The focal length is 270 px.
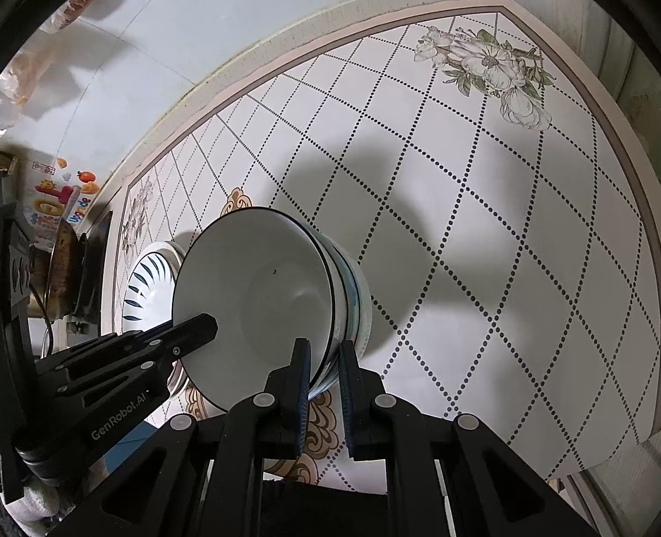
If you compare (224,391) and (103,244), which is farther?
(103,244)

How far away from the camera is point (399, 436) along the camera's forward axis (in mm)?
61

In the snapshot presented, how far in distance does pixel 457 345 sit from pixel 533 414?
83 mm

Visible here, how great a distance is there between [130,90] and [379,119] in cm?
44.7

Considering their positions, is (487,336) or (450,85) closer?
(487,336)

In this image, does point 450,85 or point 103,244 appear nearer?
point 450,85

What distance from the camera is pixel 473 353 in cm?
16.1

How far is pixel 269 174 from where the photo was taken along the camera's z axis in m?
0.275

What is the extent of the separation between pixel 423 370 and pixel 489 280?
3.05 inches

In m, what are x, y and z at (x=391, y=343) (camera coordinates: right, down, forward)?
(0.044, 0.054, 0.188)

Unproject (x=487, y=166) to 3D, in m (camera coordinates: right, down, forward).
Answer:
(0.122, -0.080, 0.176)

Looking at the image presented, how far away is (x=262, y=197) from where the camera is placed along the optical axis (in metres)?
0.274

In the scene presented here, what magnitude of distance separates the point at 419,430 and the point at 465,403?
126 mm

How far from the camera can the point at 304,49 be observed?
30.3 centimetres

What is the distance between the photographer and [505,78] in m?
0.173

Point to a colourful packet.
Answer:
[52,208]

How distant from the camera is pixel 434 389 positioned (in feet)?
0.549

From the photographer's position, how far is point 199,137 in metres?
0.373
